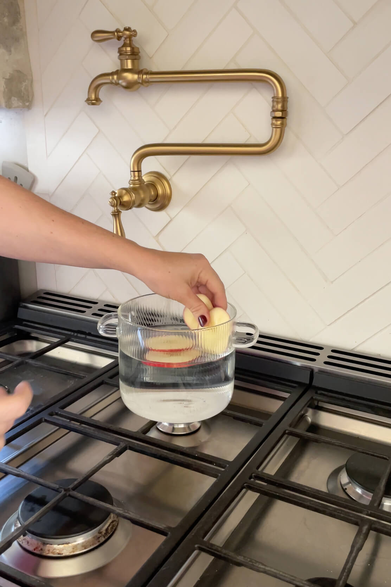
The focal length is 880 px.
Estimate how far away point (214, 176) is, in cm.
141.9
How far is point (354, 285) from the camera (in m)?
1.351
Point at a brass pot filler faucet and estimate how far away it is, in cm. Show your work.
Position in the image: (136, 77)
Edge pixels: (110, 194), (284, 84)
Apparent size = √((284 − 110)² + (194 − 84)²) = 206 px
Actual size ≈ 32.1 cm
Depth = focal length × actual size / apparent size = 880 × 32.1 / 206 = 137.1 cm
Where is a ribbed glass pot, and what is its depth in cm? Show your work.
Position in the image: (174, 359)
Edge pixels: (98, 323), (232, 387)
Apparent size = √((232 − 98)² + (387 − 323)²) = 148 px
Actual size ≈ 19.5 cm
Depth = focal length × actual size / apparent size = 880 × 19.5 / 148 = 115.9 cm
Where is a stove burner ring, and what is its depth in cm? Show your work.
Position in the image: (65, 520)
Edge pixels: (15, 527), (115, 514)
Apparent size = √((115 − 15)² + (527 − 514)²) = 101 px
Actual size ≈ 12.2 cm
Depth = focal length × actual size / apparent size = 880 × 12.2 / 101 = 106.3 cm
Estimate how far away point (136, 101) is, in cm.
145.6
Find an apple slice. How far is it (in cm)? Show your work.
Position in the image: (170, 358)
Edge pixels: (142, 361), (199, 355)
Apparent size = √((199 − 142)² + (361 − 355)²) = 57 px
Actual size ≈ 7.3 cm
Depth = focal length × actual size / apparent size = 880 × 7.3 / 57 = 112.7 cm
